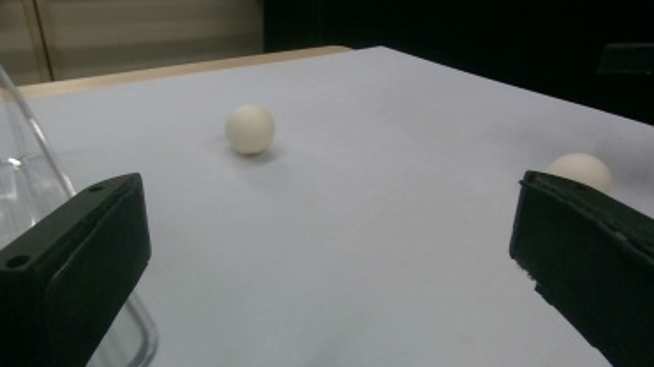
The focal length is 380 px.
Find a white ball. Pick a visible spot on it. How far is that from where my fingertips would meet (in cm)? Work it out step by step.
Where the fingertips would meet: at (323, 187), depth ≈ 11.4 cm
White ball: at (251, 124), depth ≈ 29.4 cm
Ahead = object depth − fingertip depth = 29.4 − 11.4 = 18.0 cm
Right of the fingertips ≈ -4.0 cm
Down from the fingertips ≈ -3.7 cm
Straight-line distance = √(ahead² + right² + down²) = √(18.0² + (-4.0)² + (-3.7)²) = 18.8 cm
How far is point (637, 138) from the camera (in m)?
0.43
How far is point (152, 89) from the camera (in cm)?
41.0
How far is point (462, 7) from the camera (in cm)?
96.4
